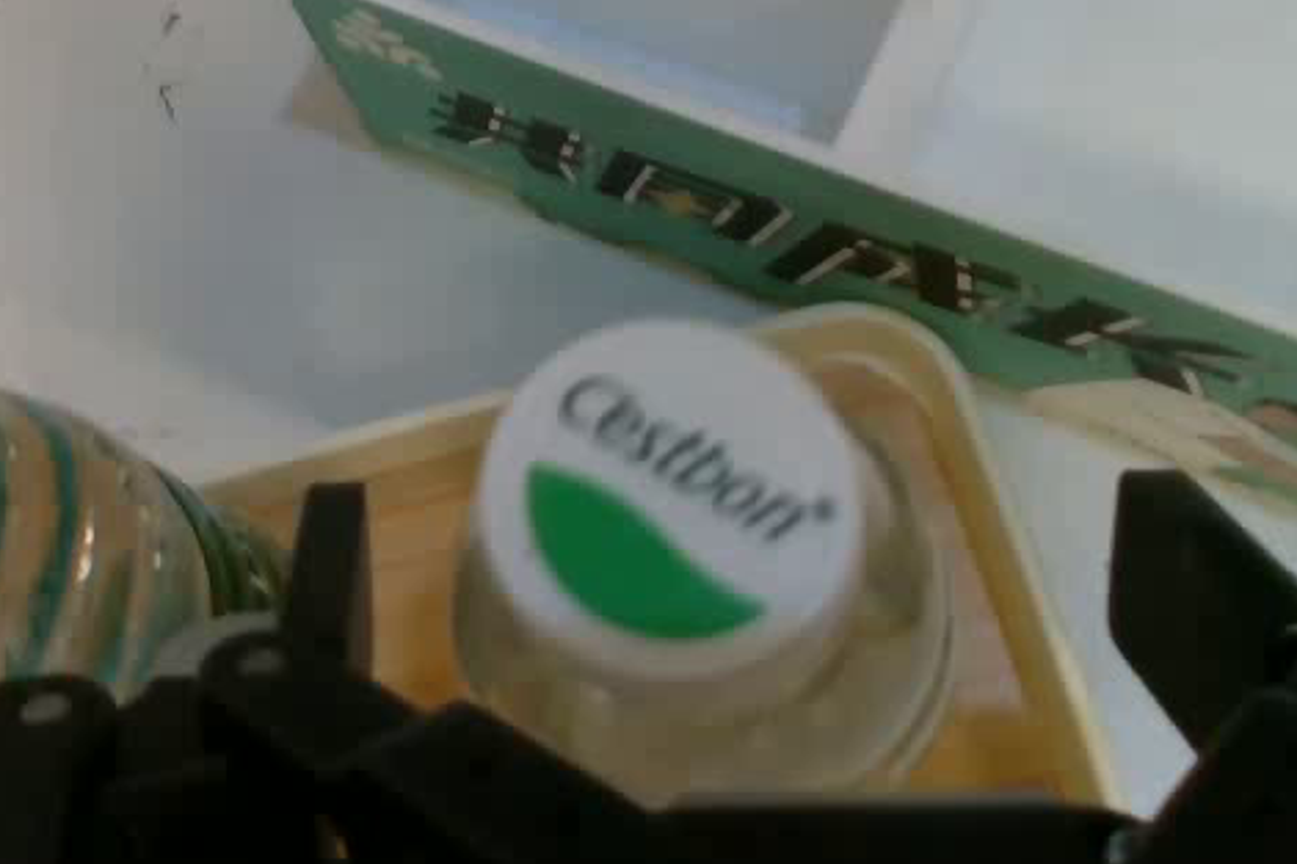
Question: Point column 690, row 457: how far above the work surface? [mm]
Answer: Its height is 191 millimetres.

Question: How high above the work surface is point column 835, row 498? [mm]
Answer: It's 190 millimetres up.

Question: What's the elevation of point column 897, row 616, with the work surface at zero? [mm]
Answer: Its height is 149 millimetres.

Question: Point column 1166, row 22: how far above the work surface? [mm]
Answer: Its height is 0 millimetres.

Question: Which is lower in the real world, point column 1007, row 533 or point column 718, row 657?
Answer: It's point column 1007, row 533.

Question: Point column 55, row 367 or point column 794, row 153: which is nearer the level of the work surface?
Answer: It's point column 55, row 367.

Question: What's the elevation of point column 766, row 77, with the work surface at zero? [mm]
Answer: Its height is 16 millimetres.

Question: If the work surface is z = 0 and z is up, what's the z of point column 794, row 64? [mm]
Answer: It's 26 millimetres up.

